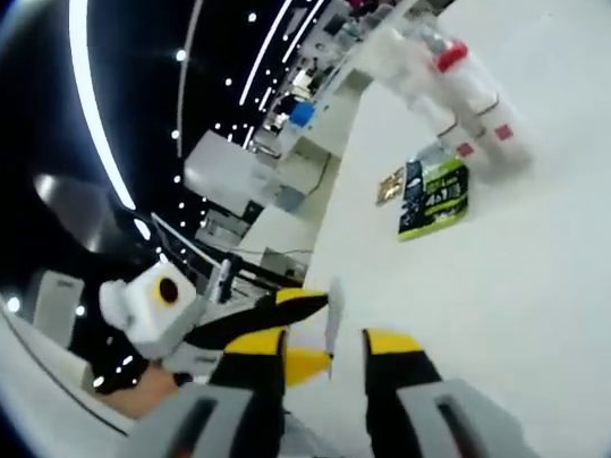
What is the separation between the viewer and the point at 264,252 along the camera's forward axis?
2010 millimetres

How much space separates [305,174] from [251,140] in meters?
2.110

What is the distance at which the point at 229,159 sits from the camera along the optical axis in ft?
14.790

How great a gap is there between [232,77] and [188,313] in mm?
5350

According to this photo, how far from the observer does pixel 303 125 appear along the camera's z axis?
2982 millimetres

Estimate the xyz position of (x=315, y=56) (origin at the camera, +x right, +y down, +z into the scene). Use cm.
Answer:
(15.8, -416.5, 462.2)

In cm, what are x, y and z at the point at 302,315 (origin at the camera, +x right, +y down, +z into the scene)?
(-0.4, 7.3, 19.2)

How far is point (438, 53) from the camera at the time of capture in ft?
0.456

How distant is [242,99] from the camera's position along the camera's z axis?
193.32 inches

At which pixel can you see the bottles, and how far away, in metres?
(459,85), 0.138 metres

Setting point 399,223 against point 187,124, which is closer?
point 399,223

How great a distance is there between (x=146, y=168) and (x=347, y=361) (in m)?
4.248

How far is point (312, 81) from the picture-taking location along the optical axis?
4.793 meters

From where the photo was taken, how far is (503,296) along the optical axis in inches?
5.56

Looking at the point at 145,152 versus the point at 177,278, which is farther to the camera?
the point at 145,152

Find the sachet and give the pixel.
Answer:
(332, 311)

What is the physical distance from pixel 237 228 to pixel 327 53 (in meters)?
4.655

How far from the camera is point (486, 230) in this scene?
18.5 centimetres

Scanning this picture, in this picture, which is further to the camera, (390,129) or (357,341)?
(390,129)
